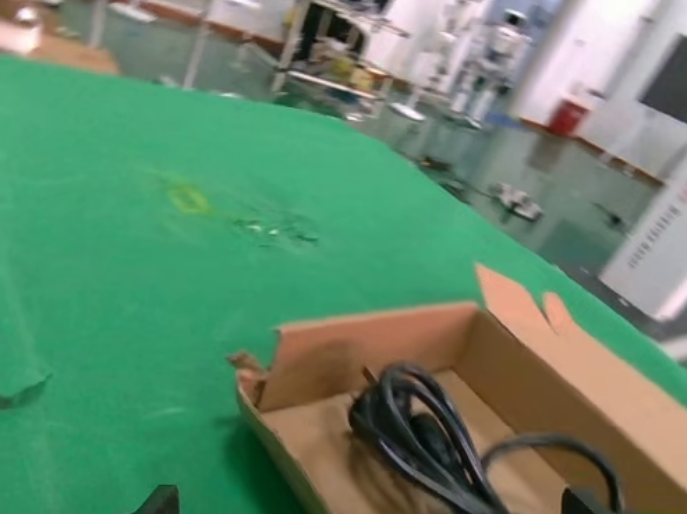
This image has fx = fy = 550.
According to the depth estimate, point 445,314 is 14.2 inches from the camera.
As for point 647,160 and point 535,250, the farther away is point 647,160.
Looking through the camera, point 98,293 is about 12.6 inches away.
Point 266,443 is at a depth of 9.5 inches.
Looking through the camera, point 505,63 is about 230.5 inches away.
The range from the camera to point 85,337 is 11.3 inches.
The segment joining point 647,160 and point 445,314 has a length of 283.0 inches.
